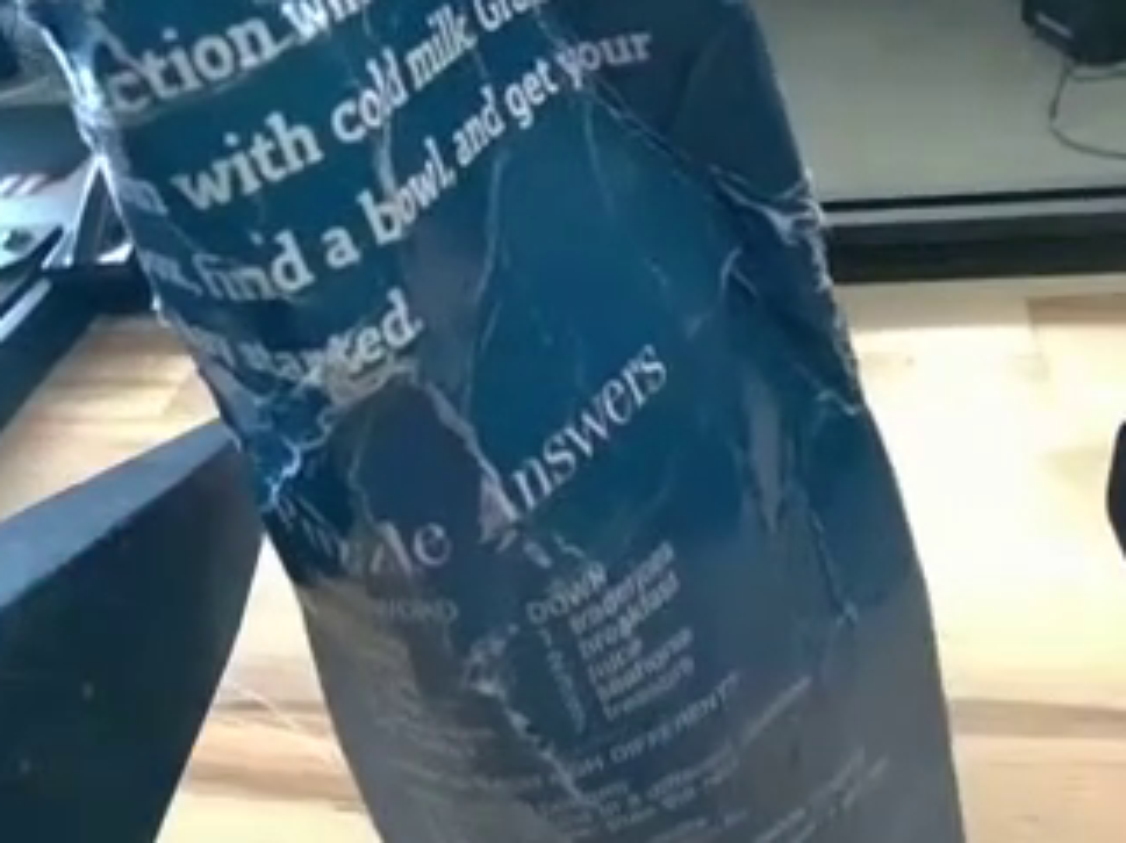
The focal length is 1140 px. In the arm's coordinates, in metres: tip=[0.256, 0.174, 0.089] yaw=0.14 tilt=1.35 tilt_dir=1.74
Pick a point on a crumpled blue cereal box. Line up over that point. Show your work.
Crumpled blue cereal box: pixel (517, 259)
Going straight down, the gripper lands at: (697, 466)
Error right in the image ≈ -0.012 m
Error up in the image ≈ -0.014 m, ignoring height (the point only appears above the landing spot because of the viewpoint)
Image right, in the arm's axes = (cos(yaw), sin(yaw)) = (cos(0.14), sin(0.14)) = (0.990, 0.140)
Image up, in the arm's axes = (-sin(yaw), cos(yaw)) = (-0.140, 0.990)
Move = error right × image right + error up × image up = -0.012 × (0.990, 0.140) + (-0.014) × (-0.140, 0.990) = (-0.010, -0.016) m
Target = tip + move = (0.256, 0.174) + (-0.010, -0.016) = (0.246, 0.158) m
Distance to move = √((-0.010)² + (-0.016)²) = 0.019 m
Lined up to begin with (within 0.02 m)? 0.019 < 0.02, so yes
